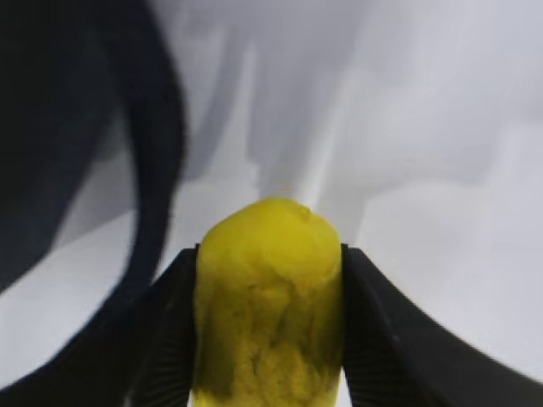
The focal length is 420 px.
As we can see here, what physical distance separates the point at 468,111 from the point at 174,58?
0.373 ft

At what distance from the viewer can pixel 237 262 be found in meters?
0.094

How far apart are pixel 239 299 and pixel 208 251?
0.015 meters

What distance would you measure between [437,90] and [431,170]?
2.8 cm

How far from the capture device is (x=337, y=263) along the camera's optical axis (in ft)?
0.341

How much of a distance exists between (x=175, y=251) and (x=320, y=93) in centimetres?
9.3

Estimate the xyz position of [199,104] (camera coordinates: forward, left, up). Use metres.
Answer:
(0.178, 0.031, 0.042)

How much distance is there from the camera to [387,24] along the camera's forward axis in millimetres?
149

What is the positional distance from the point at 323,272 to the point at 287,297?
0.035 feet

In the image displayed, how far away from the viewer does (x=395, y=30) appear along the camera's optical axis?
149 millimetres

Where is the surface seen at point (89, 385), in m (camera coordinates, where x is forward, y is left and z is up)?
(0.062, 0.026, -0.026)

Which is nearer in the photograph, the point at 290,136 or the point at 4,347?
the point at 290,136

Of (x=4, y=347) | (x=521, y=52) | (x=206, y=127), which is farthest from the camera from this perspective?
(x=4, y=347)

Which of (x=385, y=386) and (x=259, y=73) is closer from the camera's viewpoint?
(x=385, y=386)

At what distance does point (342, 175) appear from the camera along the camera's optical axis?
16.1 centimetres

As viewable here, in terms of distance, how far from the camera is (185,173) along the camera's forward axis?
18.6 centimetres

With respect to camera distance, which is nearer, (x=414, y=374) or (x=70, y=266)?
(x=414, y=374)

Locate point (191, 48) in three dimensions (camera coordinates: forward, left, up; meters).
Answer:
(0.174, 0.033, 0.064)

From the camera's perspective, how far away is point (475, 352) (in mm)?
72

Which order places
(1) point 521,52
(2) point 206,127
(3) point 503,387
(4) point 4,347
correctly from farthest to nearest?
(4) point 4,347 > (2) point 206,127 > (1) point 521,52 > (3) point 503,387

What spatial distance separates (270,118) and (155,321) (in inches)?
4.22

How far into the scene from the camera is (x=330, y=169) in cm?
16.3

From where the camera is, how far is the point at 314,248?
98mm
